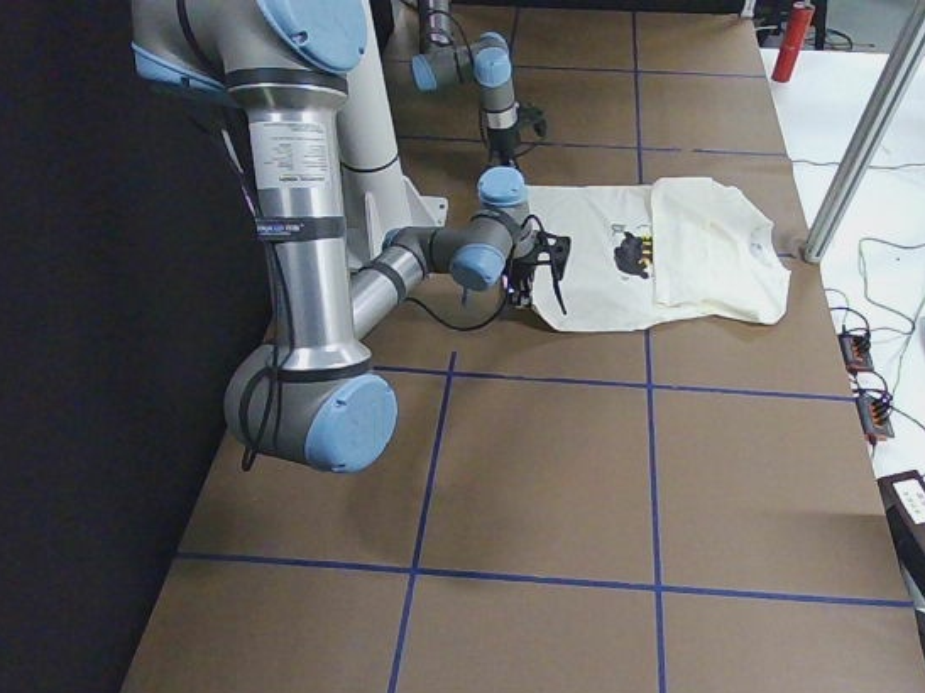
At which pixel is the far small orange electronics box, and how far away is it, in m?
(854, 347), 1.382 m
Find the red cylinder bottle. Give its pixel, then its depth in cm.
(800, 24), 195.1 cm
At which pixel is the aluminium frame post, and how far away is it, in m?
(919, 29), 1.021 m
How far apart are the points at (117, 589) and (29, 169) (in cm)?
61.3
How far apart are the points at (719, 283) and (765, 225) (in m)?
0.243
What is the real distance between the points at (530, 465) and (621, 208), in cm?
75.7
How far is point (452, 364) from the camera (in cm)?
126.6
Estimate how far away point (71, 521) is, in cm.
86.1
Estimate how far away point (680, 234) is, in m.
1.487
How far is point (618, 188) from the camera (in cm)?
158.4
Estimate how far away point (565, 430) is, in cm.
117.9
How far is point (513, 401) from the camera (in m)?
1.214
